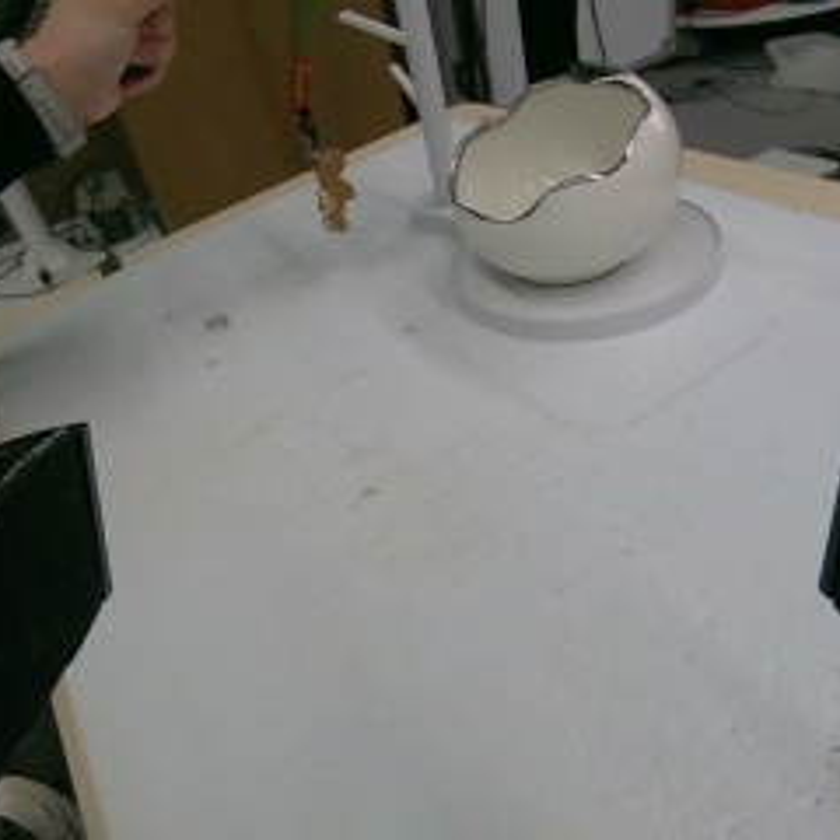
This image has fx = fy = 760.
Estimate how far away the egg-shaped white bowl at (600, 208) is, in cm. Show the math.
Real size ≈ 12.6 cm
Edge pixels: (477, 251), (667, 108)
Size in pixels = sqrt((667 - 477)^2 + (251 - 108)^2) = 238 px
Distance from the camera = focal length * real size / size in pixels = 760 * 12.6 / 238 = 40.2 cm
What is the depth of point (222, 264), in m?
0.643
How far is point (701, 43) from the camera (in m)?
2.679
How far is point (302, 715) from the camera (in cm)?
29.2
